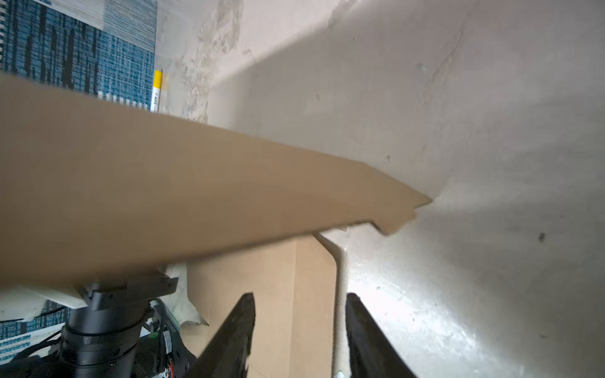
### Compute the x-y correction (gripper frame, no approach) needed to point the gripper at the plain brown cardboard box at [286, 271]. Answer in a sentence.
The gripper should go 13 millimetres to the left and 69 millimetres down.

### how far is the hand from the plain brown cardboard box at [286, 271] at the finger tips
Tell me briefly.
110 millimetres in a straight line.

